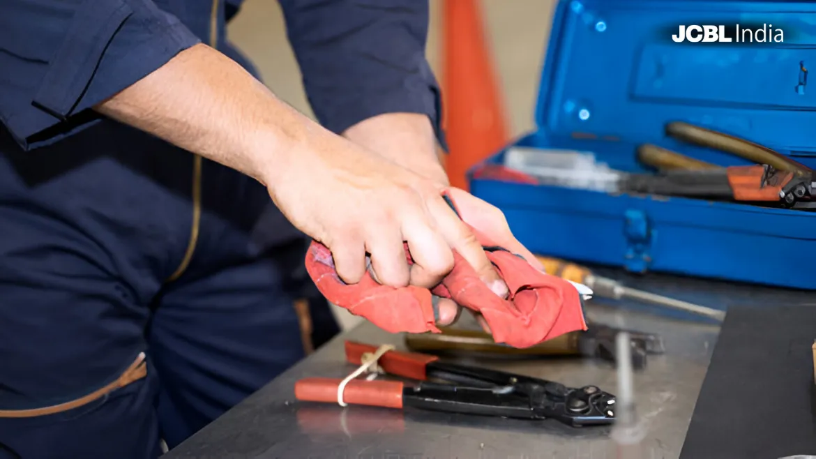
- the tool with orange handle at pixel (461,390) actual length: 235 mm
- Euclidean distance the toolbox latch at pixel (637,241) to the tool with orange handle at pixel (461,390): 262 mm
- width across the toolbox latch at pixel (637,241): 22 mm
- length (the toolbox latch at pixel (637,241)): 55 mm
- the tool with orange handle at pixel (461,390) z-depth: 948 mm
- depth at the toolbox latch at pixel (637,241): 1122 mm
